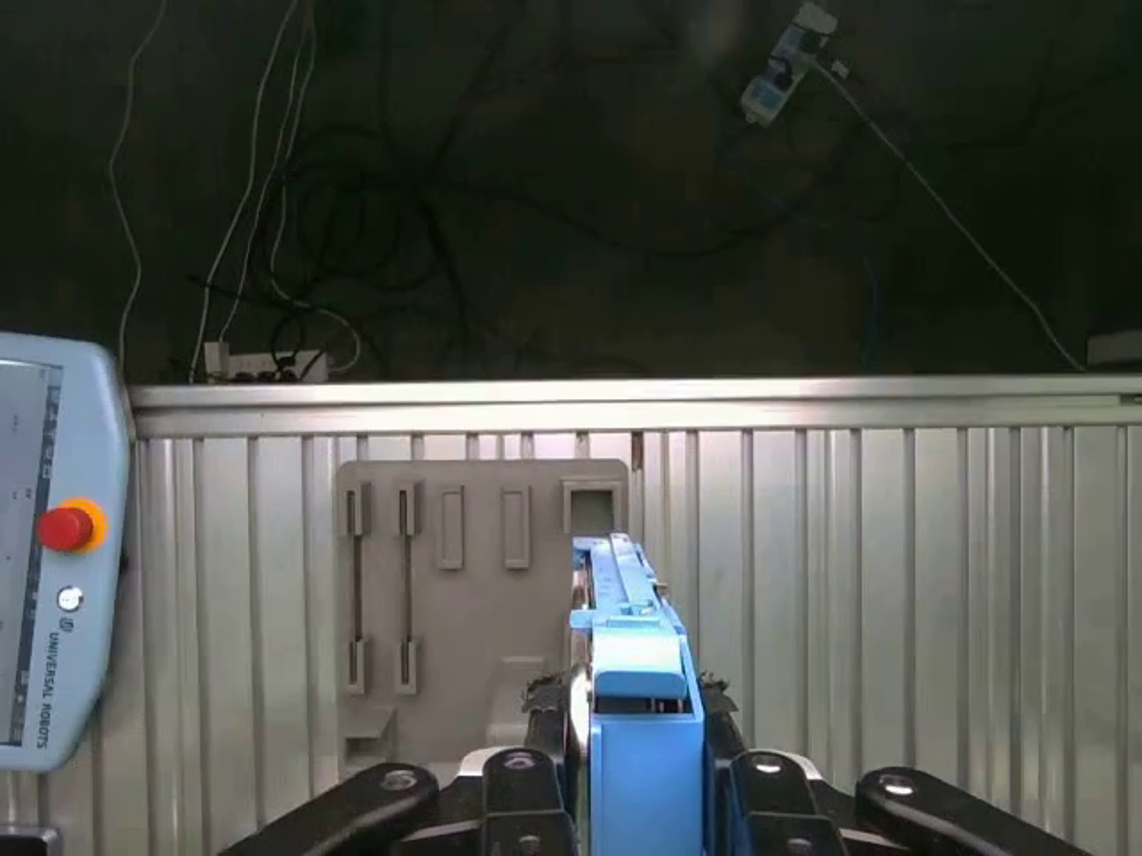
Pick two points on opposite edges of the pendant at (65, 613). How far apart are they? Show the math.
Actual size ≈ 28.6 cm
Endpoints: (65, 341), (65, 760)
Size in pixels = 760 − 341 = 419 px
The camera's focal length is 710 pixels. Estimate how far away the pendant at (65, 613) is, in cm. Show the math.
Depth = focal length × actual size / size in pixels = 710 × 28.6 / 419 = 48.5 cm
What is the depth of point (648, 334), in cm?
135.2
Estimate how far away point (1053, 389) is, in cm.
51.7
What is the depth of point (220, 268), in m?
1.349
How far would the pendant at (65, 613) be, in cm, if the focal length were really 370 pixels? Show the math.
Depth = focal length × actual size / size in pixels = 370 × 28.6 / 419 = 25.3 cm
